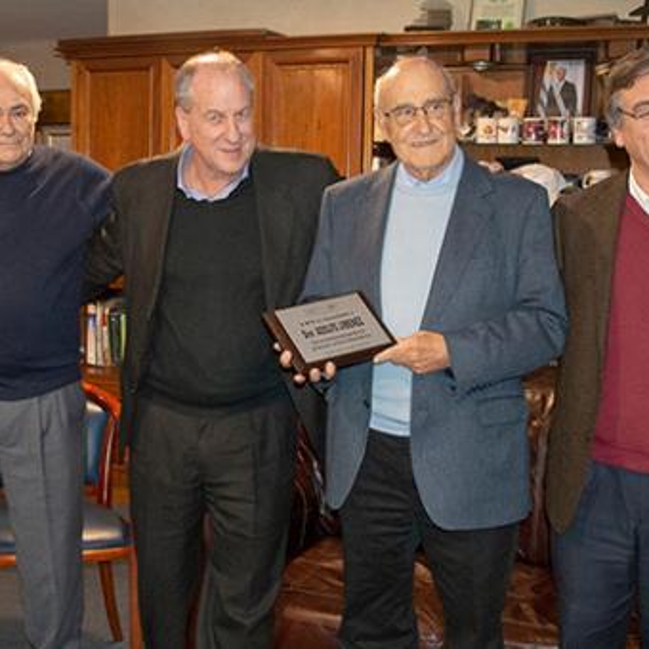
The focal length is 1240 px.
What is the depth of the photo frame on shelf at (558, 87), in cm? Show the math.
Endpoints: (530, 83), (592, 83)
True size ≈ 24.4 cm
Apparent size = 592 - 530 = 62 px
Depth = focal length · true size / apparent size = 1240 · 24.4 / 62 = 488.0 cm
